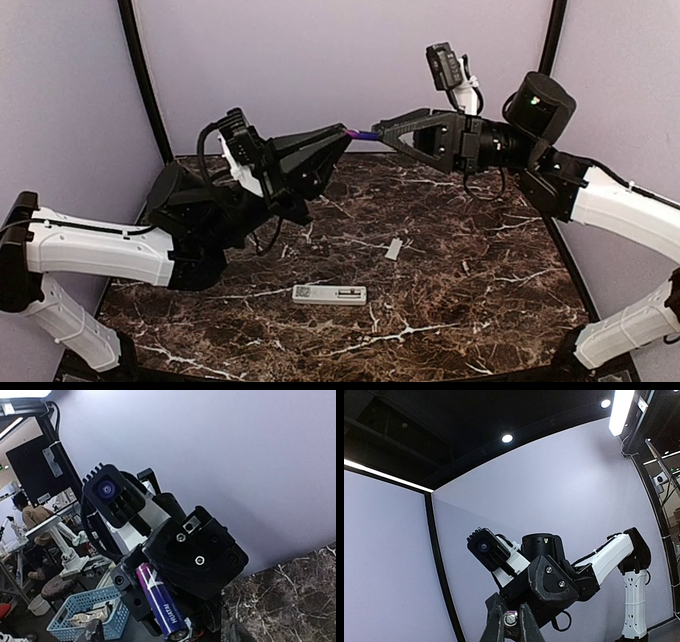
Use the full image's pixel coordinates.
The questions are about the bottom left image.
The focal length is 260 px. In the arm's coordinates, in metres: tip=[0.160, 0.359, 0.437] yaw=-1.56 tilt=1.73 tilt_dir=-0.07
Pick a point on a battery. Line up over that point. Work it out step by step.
Battery: pixel (160, 601)
Going straight down, the gripper lands at: (165, 633)
Gap right in the image: about 0.000 m
Gap up in the image: about 0.016 m
Image right, in the arm's axes = (cos(yaw), sin(yaw)) = (cos(-1.56), sin(-1.56)) = (0.011, -1.000)
Image up, in the arm's axes = (-sin(yaw), cos(yaw)) = (1.000, 0.011)
Move = gap right * image right + gap up * image up = 0.000 * (0.011, -1.000) + 0.016 * (1.000, 0.011) = (0.016, 0.000) m
Target = tip + move = (0.160, 0.359) + (0.016, 0.000) = (0.176, 0.359) m
Distance to move = sqrt(0.016^2 + 0.000^2) = 0.016 m
Lined up before the move (within 0.02 m)? 0.016 < 0.02, so yes
